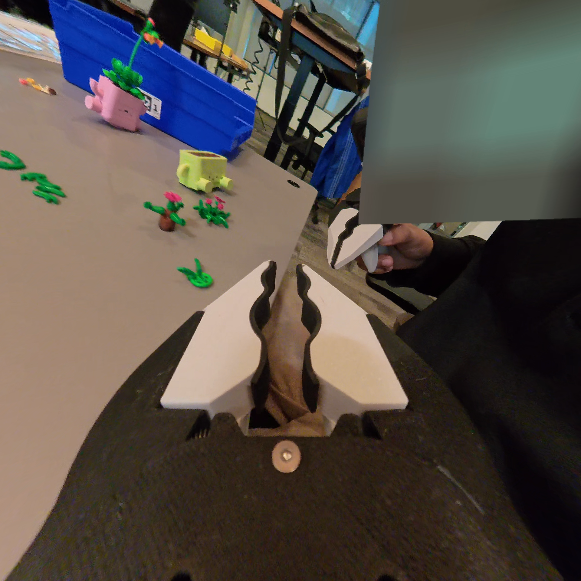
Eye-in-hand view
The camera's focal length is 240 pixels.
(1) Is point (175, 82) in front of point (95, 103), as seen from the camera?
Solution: No.
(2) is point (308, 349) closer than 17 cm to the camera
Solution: Yes.
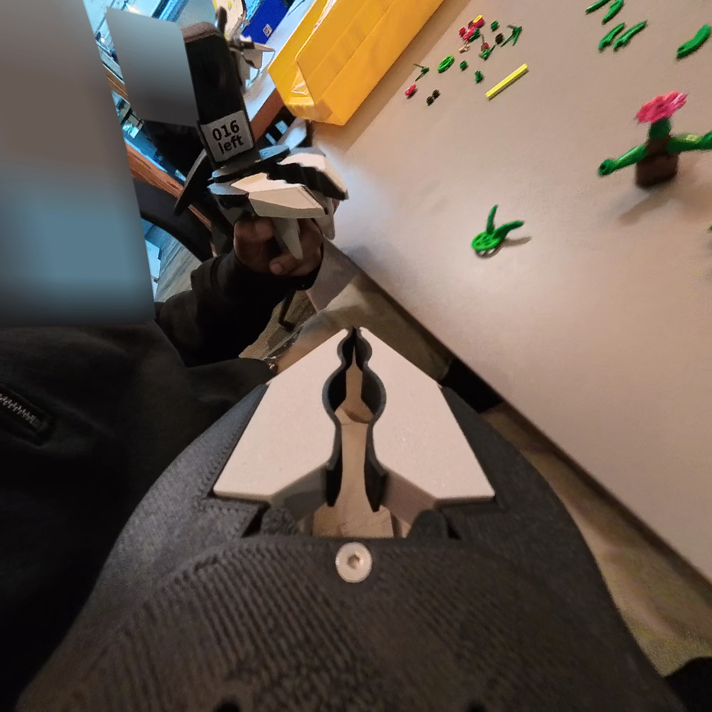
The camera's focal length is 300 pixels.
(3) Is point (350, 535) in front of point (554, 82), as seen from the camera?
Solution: Yes.
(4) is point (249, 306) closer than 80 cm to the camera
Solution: Yes.
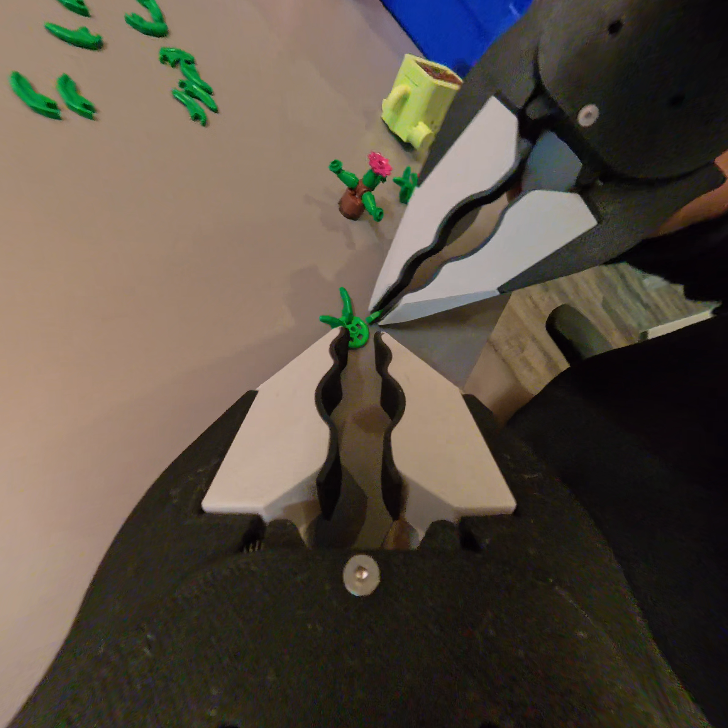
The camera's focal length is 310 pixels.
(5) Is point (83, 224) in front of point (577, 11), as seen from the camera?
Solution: No.
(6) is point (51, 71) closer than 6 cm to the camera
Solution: No.
